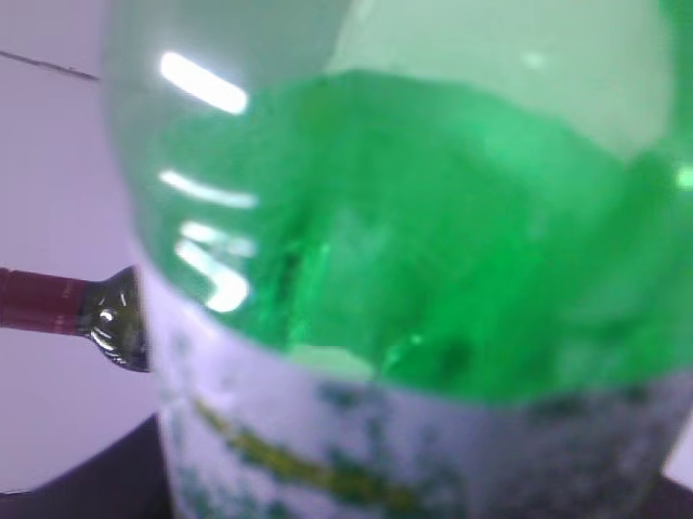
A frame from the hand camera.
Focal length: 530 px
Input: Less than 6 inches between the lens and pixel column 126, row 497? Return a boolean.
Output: True
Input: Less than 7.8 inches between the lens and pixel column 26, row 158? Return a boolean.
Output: False
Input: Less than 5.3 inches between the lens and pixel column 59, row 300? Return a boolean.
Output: False
